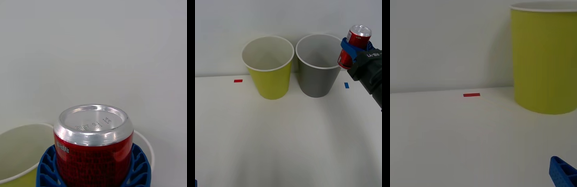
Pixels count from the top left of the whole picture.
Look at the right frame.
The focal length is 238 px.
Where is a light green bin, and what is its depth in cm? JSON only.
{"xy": [557, 57], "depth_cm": 45.5}
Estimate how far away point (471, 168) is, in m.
0.379
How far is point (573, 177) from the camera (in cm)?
13.5
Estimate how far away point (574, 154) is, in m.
0.399
